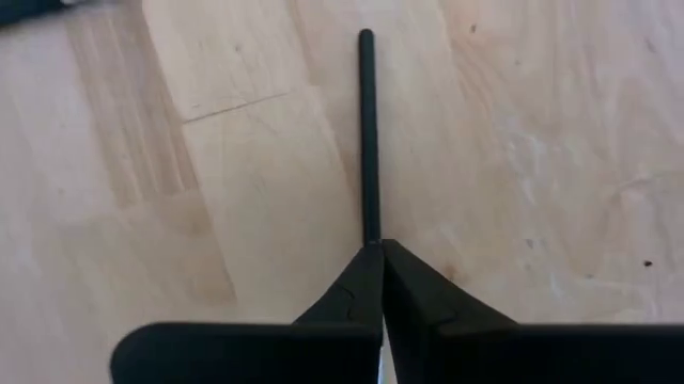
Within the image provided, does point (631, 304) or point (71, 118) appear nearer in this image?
point (71, 118)

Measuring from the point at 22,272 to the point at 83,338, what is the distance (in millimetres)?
28

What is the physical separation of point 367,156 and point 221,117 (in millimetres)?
48

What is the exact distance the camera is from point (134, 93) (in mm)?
106

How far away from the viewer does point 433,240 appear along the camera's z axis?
0.119m

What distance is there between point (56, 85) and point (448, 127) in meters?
0.125

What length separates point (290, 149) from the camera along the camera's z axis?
11.2 centimetres

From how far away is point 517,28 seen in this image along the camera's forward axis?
0.389ft

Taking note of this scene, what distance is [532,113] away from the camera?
0.121 m

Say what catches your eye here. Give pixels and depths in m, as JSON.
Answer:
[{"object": "thin black stick", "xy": [368, 134], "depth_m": 0.112}]

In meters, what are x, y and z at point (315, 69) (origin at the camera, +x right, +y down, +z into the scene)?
(-0.009, -0.040, 0.112)

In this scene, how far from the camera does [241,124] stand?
4.34 inches

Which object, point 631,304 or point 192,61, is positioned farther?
point 631,304

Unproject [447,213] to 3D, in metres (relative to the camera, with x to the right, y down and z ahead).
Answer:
(0.036, 0.007, 0.119)

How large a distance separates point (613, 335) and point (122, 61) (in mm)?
132

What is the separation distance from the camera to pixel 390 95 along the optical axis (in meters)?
0.115

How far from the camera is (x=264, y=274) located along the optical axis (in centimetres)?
11.4
